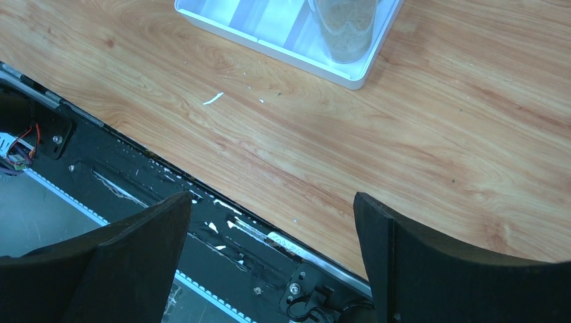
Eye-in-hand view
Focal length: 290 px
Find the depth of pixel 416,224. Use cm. That's 9.9 cm.
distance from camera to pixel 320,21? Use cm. Approximately 27.8 cm.
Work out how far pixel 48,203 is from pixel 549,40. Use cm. Just about 71.7 cm.
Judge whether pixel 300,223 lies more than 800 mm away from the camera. no
